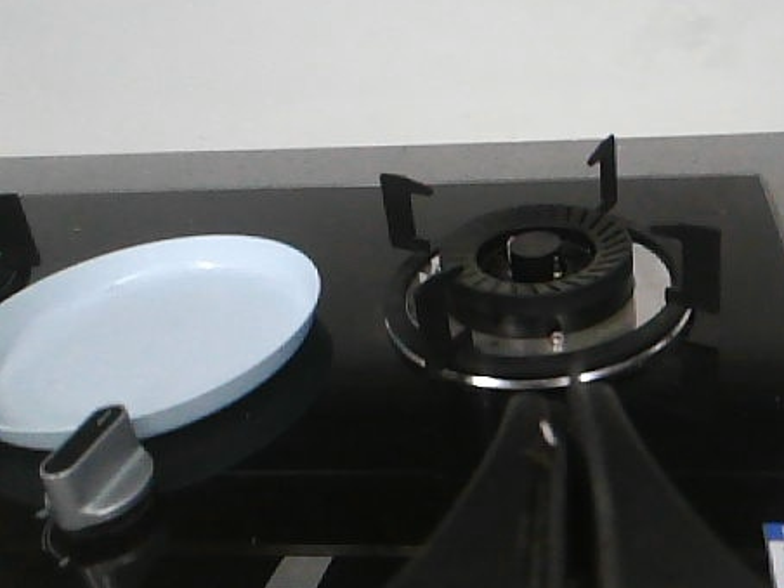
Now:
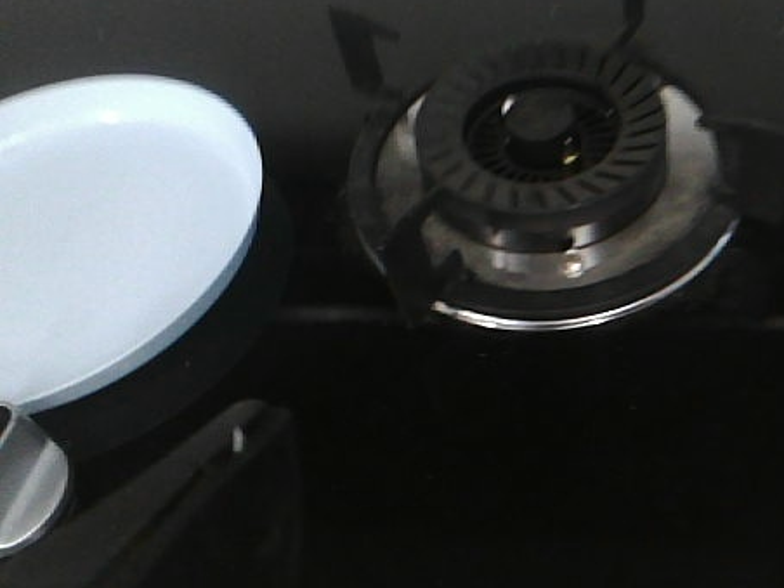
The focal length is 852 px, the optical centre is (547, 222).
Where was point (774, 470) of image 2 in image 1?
[716, 469]
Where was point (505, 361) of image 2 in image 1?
[504, 408]
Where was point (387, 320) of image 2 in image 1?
[411, 385]
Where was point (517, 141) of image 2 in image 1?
[517, 259]
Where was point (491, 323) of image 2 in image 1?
[492, 384]
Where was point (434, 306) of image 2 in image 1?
[448, 373]
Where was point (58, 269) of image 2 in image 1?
[151, 355]
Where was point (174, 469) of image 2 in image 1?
on the gripper
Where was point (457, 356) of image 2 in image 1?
[466, 406]
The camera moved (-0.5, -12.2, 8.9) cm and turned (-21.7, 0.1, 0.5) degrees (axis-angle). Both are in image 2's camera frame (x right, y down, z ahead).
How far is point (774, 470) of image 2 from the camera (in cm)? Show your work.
Same point in image 1: (716, 469)
Lens distortion: small
Without the rotation = (716, 469) rotated by (21.7, -0.1, -0.5) degrees = (709, 138)
Parallax in y = 138 − 470 = -332 px
Pixels from centre = 138 − 222 = -84 px
Depth = (focal length × move down − pixels from centre × move ahead) ÷ parallax = (852 × (-12.2) − (-84) × 8.9) ÷ (-332) = (-10394.4 − (-747.6)) ÷ (-332) = -9646.8 ÷ (-332) = 29.1 cm
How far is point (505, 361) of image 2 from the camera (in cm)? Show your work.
Same point in image 1: (504, 408)
Lens distortion: small
Without the rotation = (504, 408) rotated by (21.7, -0.1, -0.5) degrees = (503, 82)
Parallax in y = 82 − 361 = -279 px
Pixels from centre = 82 − 222 = -140 px
Depth = (focal length × move down − pixels from centre × move ahead) ÷ parallax = (852 × (-12.2) − (-140) × 8.9) ÷ (-279) = (-10394.4 − (-1246)) ÷ (-279) = -9148.4 ÷ (-279) = 32.8 cm
